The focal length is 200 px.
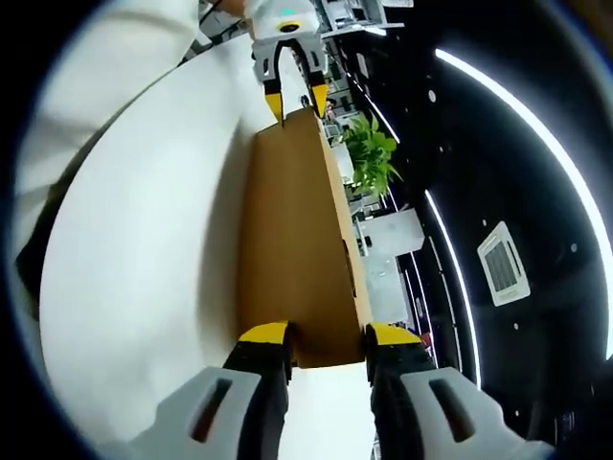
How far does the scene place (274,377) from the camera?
6.0 cm

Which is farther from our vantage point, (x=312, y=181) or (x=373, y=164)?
(x=373, y=164)

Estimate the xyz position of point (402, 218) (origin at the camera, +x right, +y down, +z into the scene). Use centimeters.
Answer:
(209.4, -38.8, 496.8)

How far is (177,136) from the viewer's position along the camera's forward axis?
116 mm

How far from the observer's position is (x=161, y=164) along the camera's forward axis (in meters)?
0.099

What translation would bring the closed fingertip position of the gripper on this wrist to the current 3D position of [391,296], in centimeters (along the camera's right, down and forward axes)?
(41.3, 33.8, 102.4)

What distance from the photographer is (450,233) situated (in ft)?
11.516

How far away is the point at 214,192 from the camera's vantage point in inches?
6.09

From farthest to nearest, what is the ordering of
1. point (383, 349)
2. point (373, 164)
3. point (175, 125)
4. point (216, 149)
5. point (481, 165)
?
point (481, 165) → point (373, 164) → point (216, 149) → point (175, 125) → point (383, 349)

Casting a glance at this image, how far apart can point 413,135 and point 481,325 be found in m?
4.165

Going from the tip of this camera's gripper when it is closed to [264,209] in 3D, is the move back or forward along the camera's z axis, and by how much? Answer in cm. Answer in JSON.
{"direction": "forward", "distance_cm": 5.4}

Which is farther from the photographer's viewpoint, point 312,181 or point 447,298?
point 447,298

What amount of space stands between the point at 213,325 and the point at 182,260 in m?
0.049

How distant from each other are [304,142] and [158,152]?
152 mm

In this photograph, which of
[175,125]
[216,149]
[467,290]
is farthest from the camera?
[467,290]

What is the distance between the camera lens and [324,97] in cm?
22.2

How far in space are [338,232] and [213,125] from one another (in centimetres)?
17.0

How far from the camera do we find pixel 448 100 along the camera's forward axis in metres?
2.080

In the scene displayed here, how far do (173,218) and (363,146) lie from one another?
30.56 inches

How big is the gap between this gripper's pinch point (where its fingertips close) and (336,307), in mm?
13

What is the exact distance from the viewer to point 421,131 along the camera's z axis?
3342 mm

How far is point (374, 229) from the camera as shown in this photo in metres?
5.055

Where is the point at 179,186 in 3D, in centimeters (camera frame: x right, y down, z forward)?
(-10.3, -3.4, 11.6)

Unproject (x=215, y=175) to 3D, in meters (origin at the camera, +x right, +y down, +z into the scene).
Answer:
(-0.098, -0.052, 0.161)

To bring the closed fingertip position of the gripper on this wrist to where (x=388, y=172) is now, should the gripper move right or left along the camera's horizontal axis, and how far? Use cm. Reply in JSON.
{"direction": "right", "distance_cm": 27.9}

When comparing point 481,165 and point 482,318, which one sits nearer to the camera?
point 481,165

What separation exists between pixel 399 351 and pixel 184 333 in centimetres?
11.9
